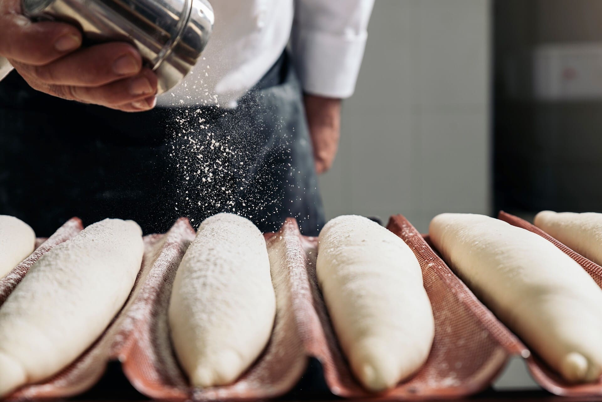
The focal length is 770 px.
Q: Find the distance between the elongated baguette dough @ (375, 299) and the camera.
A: 56.8 centimeters
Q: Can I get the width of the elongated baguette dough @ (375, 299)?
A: 7.2 centimeters
